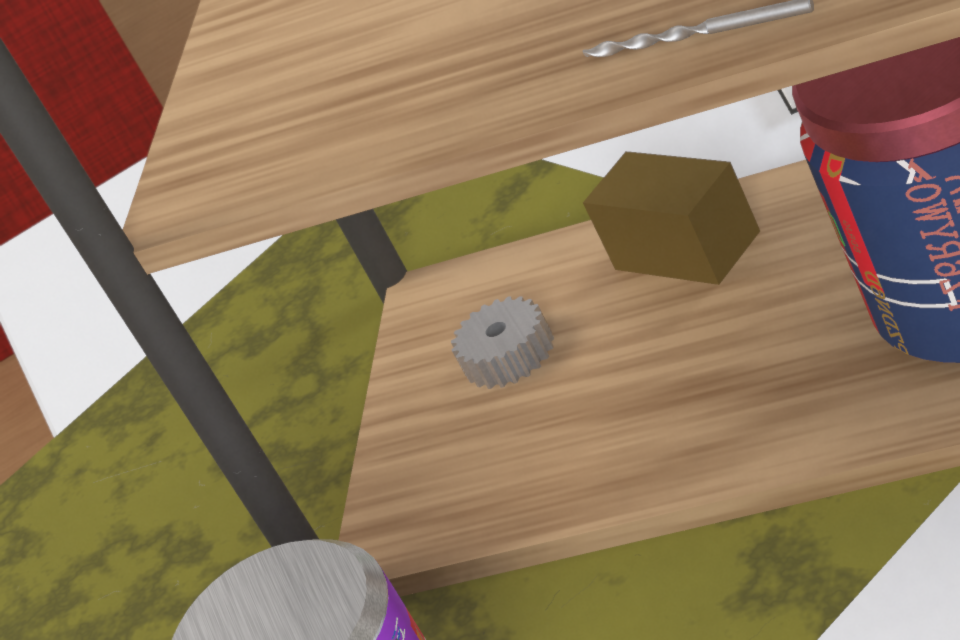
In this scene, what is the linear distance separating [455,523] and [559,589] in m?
0.051

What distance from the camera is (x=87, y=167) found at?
111.89 inches

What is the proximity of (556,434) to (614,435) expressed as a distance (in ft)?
0.077

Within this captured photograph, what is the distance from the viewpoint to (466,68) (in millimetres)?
712

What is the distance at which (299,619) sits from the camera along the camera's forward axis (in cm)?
61.3

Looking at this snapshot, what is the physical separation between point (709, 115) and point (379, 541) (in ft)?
0.801

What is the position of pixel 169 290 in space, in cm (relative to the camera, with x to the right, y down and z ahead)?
(-13.4, -1.3, 101.0)

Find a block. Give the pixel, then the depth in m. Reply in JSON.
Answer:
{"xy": [672, 216], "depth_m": 0.827}

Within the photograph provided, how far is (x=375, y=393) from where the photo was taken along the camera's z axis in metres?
0.875

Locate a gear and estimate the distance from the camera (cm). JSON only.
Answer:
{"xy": [502, 342], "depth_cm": 84.4}

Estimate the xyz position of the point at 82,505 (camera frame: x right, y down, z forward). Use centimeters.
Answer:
(-15.6, 7.3, 91.3)

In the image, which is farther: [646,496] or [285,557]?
[646,496]

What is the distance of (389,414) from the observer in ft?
2.826

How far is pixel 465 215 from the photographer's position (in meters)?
0.959

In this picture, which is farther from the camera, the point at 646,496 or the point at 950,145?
the point at 646,496

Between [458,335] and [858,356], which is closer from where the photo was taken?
[858,356]

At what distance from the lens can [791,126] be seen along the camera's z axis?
91.3 cm

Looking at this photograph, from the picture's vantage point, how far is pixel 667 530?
2.507ft

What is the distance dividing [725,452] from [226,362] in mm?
258
